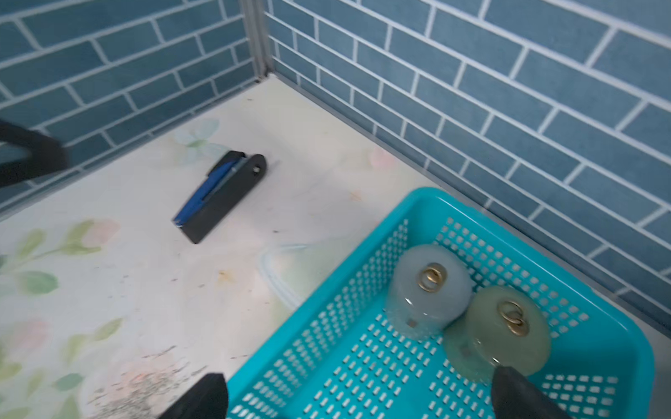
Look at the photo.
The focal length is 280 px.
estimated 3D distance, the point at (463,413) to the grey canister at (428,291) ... 22.3 centimeters
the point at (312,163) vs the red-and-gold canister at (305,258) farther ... Not found
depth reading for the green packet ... No green packet in view
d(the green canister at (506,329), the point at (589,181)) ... 23.4 centimeters
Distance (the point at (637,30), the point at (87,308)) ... 66.4 centimeters
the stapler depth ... 42.1 centimeters
